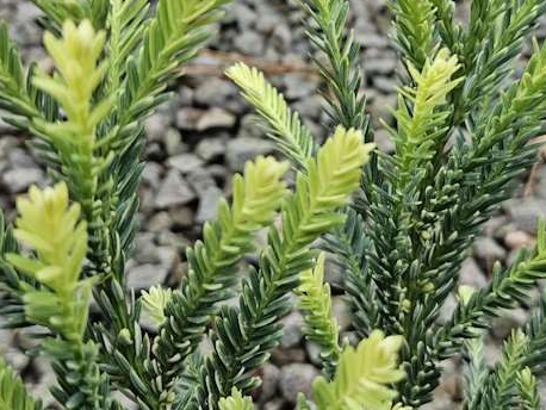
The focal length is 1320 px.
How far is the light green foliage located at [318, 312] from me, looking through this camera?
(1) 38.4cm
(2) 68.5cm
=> 1
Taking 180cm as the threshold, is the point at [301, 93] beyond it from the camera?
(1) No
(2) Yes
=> 1
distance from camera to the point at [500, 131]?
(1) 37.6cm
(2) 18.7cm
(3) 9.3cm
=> 1
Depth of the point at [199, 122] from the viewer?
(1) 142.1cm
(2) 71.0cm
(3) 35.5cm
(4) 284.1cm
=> 2
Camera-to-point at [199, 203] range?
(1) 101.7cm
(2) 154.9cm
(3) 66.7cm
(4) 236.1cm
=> 3
